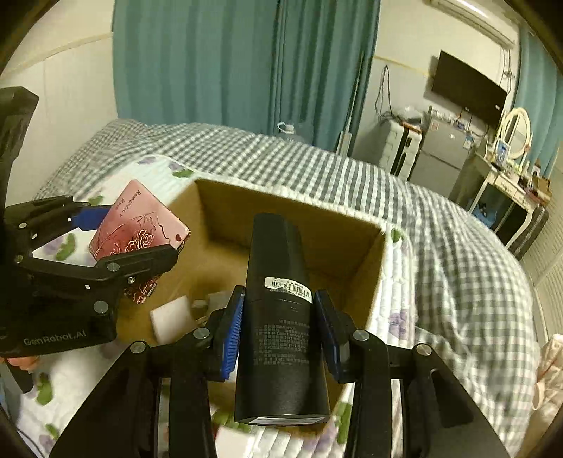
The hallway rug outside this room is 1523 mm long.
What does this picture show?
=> Black gripper jaws hold a black bottle over an open cardboard box on a bed, while another gripper at the left holds a pinkish packet.
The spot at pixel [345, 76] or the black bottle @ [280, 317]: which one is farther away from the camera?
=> spot at pixel [345, 76]
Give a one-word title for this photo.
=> Packing
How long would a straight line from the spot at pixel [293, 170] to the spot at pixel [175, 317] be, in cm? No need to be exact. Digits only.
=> 35
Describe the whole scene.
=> An open cardboard box with a few items inside sits on a bed with a checked cover and a floral cloth. One black gripper holds a dark bottle above the box, and another at the left holds a pinkish packet. Behind the bed are teal curtains, a wall-mounted screen, suitcases and a small table with a mirror.
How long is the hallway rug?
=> 1523 mm
